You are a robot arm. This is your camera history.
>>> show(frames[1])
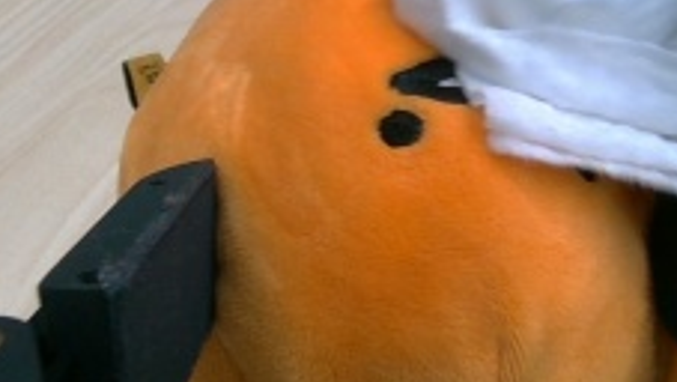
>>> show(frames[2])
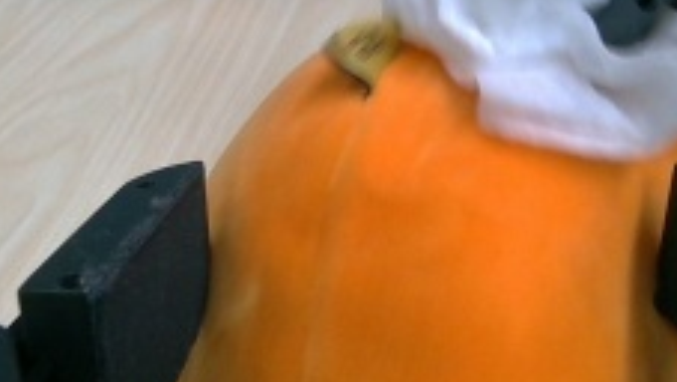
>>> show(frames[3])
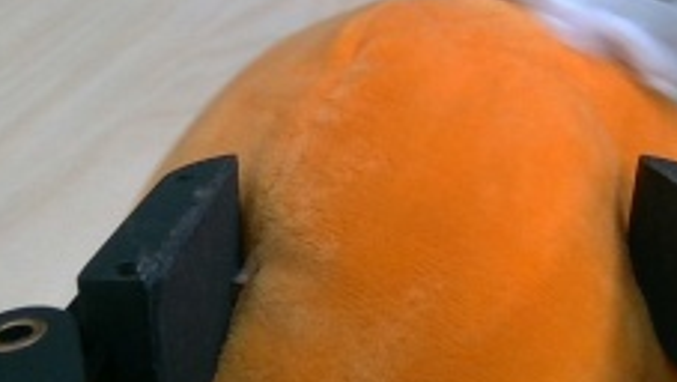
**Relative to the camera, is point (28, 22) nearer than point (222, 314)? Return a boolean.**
false

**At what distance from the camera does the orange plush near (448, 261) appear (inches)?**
About 3.3 inches.

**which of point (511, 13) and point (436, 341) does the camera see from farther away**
I think point (511, 13).

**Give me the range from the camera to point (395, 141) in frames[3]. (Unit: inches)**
Close to 3.6 inches.

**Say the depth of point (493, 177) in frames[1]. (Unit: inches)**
3.3 inches.

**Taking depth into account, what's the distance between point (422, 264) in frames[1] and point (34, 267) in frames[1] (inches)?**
5.4 inches

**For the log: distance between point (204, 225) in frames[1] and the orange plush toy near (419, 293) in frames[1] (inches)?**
About 1.1 inches.

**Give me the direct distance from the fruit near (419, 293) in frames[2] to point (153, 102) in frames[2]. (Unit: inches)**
It comes to 7.2 inches.

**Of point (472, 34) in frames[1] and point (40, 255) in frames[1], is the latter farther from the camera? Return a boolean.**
true

